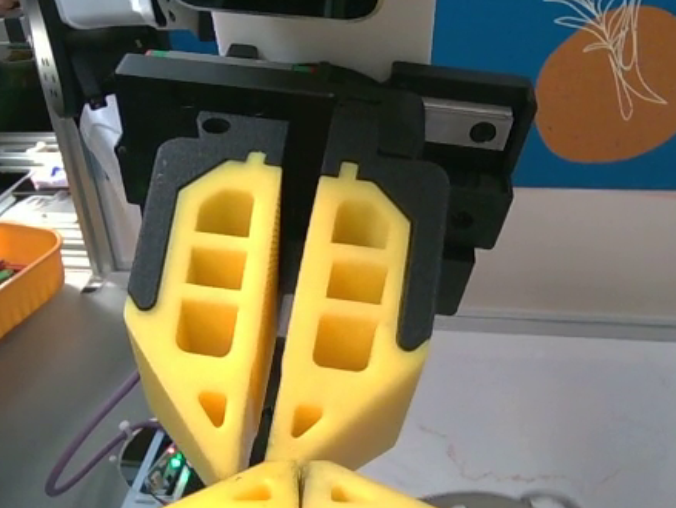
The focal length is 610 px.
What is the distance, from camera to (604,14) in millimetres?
602

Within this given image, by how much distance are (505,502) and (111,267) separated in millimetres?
560

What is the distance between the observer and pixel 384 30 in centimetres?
14.5

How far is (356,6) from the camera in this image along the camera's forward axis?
119 millimetres

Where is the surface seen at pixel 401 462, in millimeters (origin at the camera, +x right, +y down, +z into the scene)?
(54, 181, 522)

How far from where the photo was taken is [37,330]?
2.227ft

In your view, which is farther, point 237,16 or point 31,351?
point 31,351

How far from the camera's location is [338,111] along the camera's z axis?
0.129 metres

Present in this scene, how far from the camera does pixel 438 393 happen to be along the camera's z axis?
23.44 inches

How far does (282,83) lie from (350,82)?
2.0 centimetres

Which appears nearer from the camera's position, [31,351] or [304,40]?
[304,40]

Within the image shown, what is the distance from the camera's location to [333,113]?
12.9 centimetres

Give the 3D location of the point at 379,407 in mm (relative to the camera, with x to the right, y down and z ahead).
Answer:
(7, 27, 106)

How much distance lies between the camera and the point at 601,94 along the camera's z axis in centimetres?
64.2

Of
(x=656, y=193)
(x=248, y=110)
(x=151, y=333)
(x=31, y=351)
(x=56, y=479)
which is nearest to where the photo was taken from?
(x=151, y=333)

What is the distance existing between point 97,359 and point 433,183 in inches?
23.45

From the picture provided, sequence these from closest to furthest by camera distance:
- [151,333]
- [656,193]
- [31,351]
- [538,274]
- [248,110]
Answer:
[151,333] < [248,110] < [31,351] < [656,193] < [538,274]

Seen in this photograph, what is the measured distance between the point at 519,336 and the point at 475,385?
0.328 ft

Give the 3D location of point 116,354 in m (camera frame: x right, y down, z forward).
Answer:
(-0.242, 0.110, 0.641)

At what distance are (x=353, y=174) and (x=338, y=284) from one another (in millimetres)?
23

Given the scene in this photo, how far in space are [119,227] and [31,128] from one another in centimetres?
64.0

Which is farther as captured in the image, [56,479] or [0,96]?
[0,96]

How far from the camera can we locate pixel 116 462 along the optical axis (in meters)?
0.516
